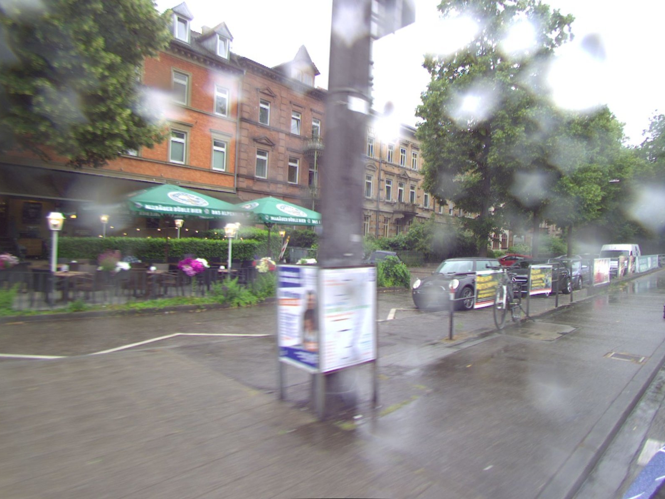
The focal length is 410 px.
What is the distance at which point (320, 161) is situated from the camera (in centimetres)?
3322

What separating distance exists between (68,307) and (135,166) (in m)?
15.7

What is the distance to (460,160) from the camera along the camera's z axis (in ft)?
77.2

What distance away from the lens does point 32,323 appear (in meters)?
8.72

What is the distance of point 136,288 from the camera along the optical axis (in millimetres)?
11422

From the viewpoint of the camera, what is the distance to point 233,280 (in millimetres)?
11519

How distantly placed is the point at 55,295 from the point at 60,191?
30.8 ft

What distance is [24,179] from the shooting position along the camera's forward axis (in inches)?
724

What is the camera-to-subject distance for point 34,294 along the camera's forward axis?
9.69 meters

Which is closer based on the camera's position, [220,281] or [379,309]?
[379,309]

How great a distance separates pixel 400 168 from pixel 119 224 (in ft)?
88.4

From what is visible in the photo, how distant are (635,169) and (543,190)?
26561mm

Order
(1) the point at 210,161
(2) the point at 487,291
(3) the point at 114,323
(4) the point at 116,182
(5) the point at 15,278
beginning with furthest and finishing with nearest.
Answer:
(1) the point at 210,161 → (4) the point at 116,182 → (5) the point at 15,278 → (3) the point at 114,323 → (2) the point at 487,291

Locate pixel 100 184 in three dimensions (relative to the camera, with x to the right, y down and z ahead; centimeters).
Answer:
(-1167, -316, 2100)

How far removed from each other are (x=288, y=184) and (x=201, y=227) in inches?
299

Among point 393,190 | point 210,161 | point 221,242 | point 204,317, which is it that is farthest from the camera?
point 393,190

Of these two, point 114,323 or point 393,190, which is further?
point 393,190

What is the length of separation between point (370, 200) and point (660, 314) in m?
30.8

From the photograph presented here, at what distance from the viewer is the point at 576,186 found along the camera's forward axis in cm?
2161

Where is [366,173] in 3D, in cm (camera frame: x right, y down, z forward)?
(310, -668, 3744)

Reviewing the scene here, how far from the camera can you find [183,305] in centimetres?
1067

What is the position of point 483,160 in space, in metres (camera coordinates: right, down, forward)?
(9.75, -5.48, 26.29)
